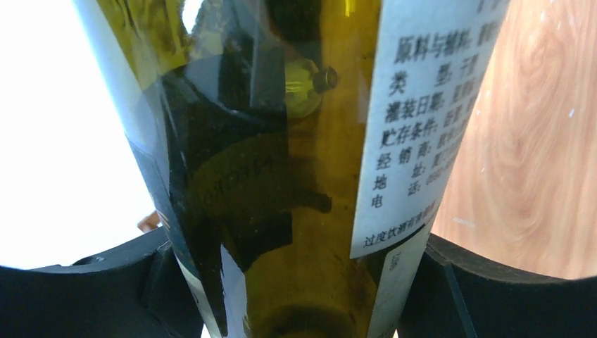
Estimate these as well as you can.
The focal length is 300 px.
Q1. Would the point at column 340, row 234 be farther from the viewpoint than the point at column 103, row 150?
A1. No.

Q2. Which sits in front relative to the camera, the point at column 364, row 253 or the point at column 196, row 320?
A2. point at column 364, row 253

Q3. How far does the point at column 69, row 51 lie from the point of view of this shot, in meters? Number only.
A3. 0.525

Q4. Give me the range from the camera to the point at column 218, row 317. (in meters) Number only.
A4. 0.080

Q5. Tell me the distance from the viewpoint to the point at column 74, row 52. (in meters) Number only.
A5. 0.528

